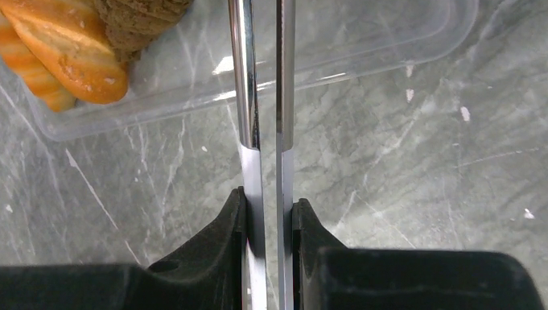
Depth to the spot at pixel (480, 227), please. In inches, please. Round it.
Roughly 8 in
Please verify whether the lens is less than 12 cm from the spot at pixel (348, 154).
No
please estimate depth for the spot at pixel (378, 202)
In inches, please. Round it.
Roughly 9 in
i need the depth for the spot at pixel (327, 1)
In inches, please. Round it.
Roughly 8 in
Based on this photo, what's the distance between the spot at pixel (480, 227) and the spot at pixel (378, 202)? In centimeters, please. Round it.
Roughly 6 cm
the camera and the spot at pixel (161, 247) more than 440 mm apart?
No
